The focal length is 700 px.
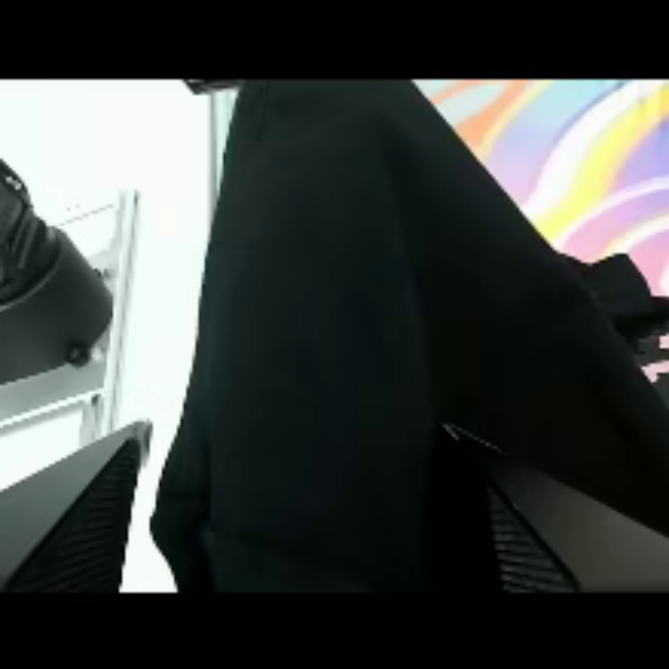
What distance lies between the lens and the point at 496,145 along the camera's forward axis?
2.003ft

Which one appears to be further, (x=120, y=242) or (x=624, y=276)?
(x=120, y=242)

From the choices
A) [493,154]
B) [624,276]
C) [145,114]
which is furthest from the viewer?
[145,114]

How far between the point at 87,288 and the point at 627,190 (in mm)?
416

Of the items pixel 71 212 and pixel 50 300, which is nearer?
pixel 50 300

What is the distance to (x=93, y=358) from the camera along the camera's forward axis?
0.557m

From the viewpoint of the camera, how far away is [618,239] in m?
0.488

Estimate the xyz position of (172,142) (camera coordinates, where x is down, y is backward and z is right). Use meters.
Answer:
(-0.227, -0.830, -0.191)

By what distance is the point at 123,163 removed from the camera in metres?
0.832

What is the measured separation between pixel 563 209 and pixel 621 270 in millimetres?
111

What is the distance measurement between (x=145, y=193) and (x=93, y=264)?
0.139 metres

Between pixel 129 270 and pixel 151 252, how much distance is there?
0.117ft

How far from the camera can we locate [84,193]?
31.51 inches

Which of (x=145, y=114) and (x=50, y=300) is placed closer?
(x=50, y=300)

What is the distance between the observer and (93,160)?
0.867m

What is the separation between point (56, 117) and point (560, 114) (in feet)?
2.386

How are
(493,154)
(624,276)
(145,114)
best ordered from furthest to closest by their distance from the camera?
(145,114)
(493,154)
(624,276)

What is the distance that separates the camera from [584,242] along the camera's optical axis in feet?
1.630

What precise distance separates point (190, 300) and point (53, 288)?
0.384 ft

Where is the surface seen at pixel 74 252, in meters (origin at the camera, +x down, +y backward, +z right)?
(-0.068, -0.563, -0.212)

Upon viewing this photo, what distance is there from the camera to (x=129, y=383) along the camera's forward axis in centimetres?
55.0

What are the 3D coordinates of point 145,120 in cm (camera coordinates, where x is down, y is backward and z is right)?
(-27.4, -89.8, -24.2)

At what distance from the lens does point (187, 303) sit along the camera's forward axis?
0.602 m
